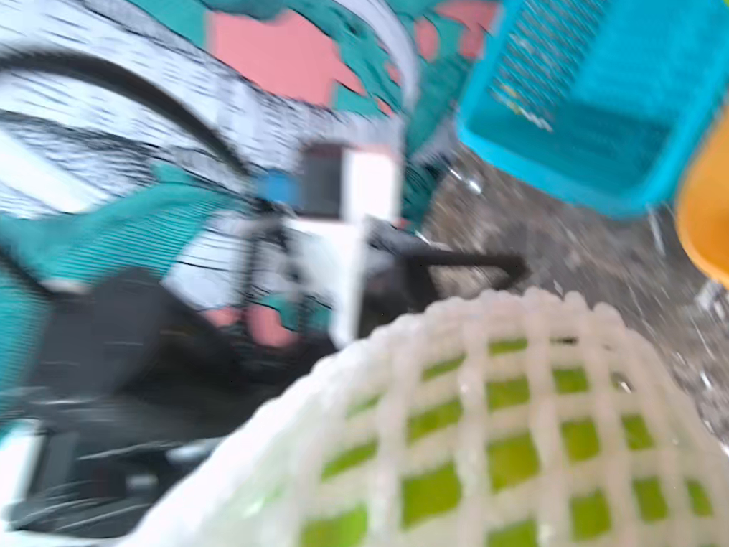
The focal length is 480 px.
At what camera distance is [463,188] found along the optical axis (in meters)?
0.624

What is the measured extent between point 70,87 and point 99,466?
45.0cm

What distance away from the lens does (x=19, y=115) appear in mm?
583

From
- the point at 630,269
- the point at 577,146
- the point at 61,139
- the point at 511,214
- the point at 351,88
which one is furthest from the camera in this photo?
the point at 351,88

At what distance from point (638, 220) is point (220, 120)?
1.609ft

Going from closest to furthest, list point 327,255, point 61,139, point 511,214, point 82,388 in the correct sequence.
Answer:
point 82,388
point 327,255
point 511,214
point 61,139

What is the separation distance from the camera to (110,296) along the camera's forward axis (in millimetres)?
224

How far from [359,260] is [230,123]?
0.462m

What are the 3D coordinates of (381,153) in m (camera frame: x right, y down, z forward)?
(0.009, -0.049, 0.217)

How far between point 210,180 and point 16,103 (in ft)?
0.602

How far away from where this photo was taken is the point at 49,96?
0.582 m

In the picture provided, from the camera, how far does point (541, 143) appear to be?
0.465 m

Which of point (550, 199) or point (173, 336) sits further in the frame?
point (550, 199)

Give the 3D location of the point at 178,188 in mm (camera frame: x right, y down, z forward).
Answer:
(-215, -96, 652)

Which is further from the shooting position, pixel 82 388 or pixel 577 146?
pixel 577 146

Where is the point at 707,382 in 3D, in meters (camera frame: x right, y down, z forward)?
(0.241, 0.073, 0.297)

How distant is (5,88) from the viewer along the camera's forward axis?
57.1 centimetres

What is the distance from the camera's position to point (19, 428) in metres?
0.299

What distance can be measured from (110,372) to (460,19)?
2.050 feet

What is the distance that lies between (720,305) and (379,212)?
262 mm

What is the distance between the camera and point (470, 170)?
0.621 metres

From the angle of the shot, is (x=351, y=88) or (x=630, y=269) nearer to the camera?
(x=630, y=269)

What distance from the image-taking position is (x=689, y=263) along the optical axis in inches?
12.88
